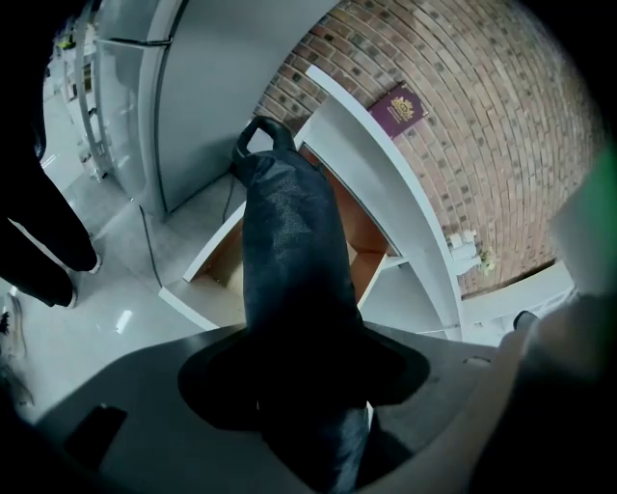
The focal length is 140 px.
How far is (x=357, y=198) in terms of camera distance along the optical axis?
0.237m

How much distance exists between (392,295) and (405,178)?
721mm

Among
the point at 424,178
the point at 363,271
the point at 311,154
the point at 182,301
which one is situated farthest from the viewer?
the point at 424,178

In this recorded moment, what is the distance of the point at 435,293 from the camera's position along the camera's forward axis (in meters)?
0.324

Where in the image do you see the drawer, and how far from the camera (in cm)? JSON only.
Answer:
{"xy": [369, 241], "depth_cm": 32.0}

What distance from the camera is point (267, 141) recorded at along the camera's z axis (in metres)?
0.660

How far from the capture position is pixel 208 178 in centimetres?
65.8

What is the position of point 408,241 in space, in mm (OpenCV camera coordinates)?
(195, -13, 249)

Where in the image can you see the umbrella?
[290, 252]

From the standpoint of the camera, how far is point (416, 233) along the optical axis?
22.8 centimetres

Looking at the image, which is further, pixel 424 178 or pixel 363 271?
pixel 424 178

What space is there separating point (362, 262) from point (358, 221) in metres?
0.124

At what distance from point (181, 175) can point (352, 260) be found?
72.0cm

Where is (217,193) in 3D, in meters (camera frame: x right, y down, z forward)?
(-0.514, -0.314, 0.728)

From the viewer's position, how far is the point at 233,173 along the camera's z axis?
81.4 cm

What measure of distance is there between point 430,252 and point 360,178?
0.676ft

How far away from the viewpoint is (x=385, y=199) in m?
0.212

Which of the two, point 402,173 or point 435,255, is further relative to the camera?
point 435,255

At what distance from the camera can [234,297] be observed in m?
0.258
